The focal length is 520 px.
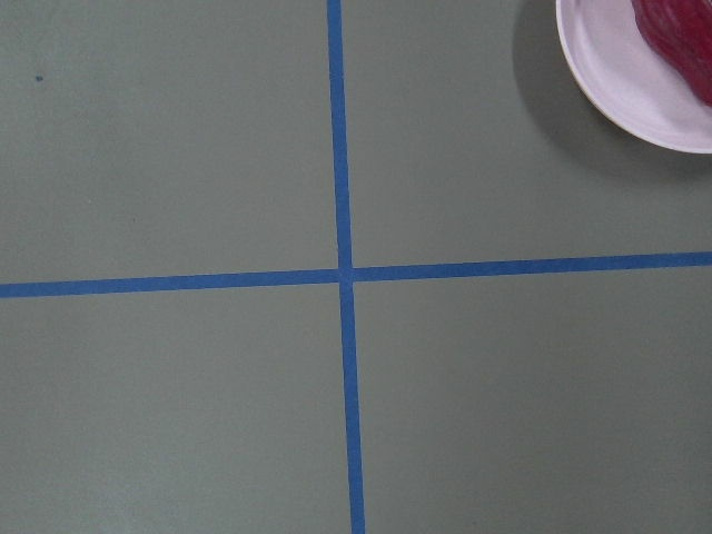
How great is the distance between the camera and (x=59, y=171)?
379mm

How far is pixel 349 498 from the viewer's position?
37.9cm

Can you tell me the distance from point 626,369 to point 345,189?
241mm

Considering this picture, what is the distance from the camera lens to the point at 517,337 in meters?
0.374

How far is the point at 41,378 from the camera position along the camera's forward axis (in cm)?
38.2

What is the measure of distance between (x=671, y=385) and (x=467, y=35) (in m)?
0.292

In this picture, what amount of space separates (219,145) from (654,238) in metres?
0.321

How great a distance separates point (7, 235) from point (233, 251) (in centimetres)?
16.9

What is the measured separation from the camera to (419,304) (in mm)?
375

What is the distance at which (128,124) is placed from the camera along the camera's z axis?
377 millimetres

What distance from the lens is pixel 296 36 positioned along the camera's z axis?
1.224ft

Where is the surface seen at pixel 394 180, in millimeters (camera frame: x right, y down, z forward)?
(28, -64, 374)

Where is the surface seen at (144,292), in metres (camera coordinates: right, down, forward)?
(-0.156, 0.017, 0.379)

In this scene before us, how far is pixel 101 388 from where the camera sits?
0.381 meters

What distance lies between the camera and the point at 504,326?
37.4cm

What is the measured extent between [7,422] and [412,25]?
41.8cm

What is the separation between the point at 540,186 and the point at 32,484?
0.434 metres

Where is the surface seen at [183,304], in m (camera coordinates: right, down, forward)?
(-0.127, 0.026, 0.379)
